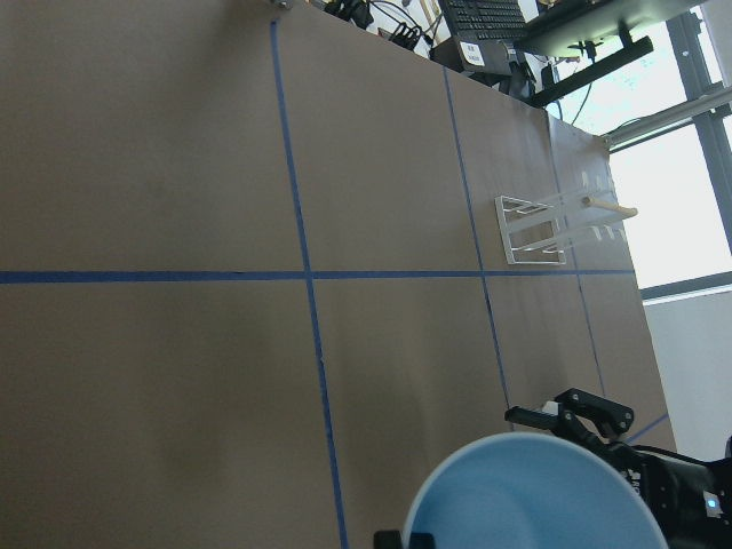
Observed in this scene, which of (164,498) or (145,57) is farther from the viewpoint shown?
(145,57)

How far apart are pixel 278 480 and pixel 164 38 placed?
0.491m

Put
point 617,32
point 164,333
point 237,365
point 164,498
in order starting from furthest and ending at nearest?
point 617,32
point 237,365
point 164,333
point 164,498

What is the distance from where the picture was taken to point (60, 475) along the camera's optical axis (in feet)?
1.376

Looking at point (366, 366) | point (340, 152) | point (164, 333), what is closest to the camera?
point (164, 333)

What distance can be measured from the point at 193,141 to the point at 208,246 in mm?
118

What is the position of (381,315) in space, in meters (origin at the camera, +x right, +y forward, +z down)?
(0.020, 0.724, 0.051)

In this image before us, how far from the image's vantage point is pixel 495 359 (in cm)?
89.9

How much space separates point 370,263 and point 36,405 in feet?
1.400

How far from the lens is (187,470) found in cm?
49.1

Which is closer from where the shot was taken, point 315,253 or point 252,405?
point 252,405

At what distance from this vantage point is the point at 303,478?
57.8 centimetres

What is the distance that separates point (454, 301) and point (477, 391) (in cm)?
14.7

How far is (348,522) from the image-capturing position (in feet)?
1.993

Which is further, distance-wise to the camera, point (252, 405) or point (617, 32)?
point (617, 32)

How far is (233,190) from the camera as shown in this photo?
59.8cm

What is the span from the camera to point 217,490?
19.98 inches

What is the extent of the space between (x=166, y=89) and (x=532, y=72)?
3.812ft

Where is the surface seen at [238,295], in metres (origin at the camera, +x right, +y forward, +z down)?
(-0.138, 0.572, 0.019)

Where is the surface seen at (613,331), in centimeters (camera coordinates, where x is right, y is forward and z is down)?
(60.2, 129.7, 13.1)

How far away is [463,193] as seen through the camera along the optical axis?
94.6 cm

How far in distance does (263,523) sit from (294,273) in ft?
0.888

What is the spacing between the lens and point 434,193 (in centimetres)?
87.9
